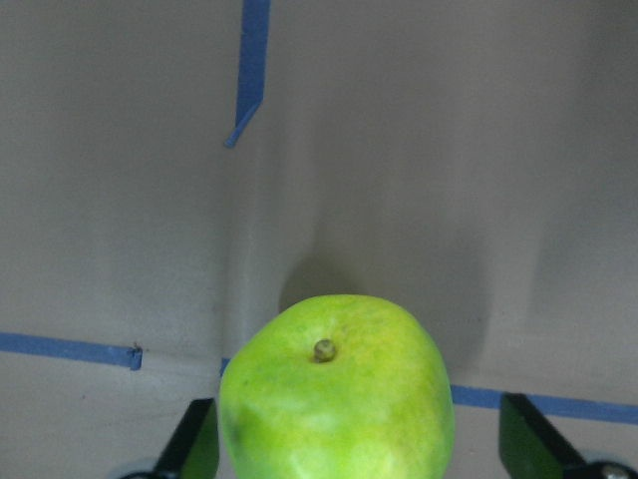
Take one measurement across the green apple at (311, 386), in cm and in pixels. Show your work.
Actual size ≈ 8.0 cm
Endpoints: (220, 386), (449, 386)
Size in the image = 449 - 220 = 229 px
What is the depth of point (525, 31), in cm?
16.6
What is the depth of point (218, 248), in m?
0.194
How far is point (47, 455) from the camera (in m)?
0.228
